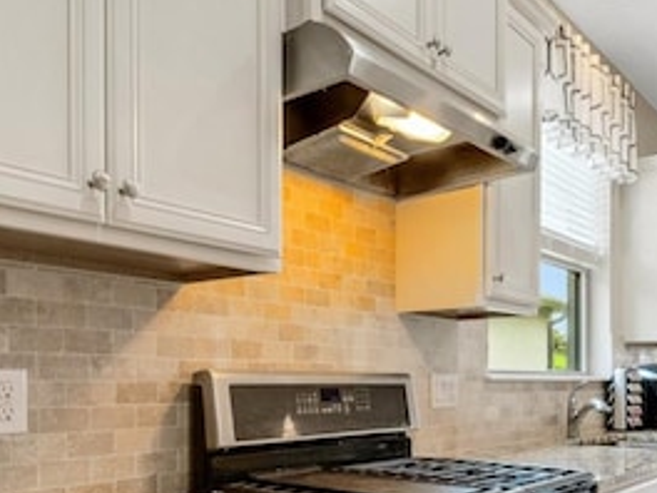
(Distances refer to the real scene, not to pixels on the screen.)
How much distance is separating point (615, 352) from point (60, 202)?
309 cm

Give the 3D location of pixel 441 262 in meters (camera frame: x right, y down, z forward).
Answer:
(0.35, 0.06, 2.22)

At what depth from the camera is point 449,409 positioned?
2.40 m

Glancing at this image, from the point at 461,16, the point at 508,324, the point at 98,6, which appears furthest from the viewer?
the point at 508,324

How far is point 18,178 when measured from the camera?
1113mm

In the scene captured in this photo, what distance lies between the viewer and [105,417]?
150cm

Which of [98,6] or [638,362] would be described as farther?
[638,362]

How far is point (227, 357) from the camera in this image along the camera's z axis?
1.75 m

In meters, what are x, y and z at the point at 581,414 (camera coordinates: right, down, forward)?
(1.12, 0.75, 3.08)

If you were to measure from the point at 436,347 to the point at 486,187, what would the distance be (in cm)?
56

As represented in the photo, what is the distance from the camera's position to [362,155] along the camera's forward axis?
1959 mm

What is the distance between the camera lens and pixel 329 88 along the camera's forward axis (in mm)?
1601

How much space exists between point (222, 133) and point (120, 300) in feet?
1.42

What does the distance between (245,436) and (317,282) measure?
527 mm

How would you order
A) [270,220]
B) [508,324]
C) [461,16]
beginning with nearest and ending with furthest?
[270,220]
[461,16]
[508,324]

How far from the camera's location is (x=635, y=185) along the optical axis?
155 inches

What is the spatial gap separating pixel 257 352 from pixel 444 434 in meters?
0.85

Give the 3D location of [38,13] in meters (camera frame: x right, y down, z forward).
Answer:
(-0.41, -0.33, 1.16)

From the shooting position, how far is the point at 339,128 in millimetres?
1781

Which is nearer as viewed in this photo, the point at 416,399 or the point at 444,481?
the point at 444,481

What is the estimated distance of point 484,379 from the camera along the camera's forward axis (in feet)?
8.48

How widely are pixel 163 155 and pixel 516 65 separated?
4.56 feet

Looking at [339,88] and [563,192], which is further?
[563,192]
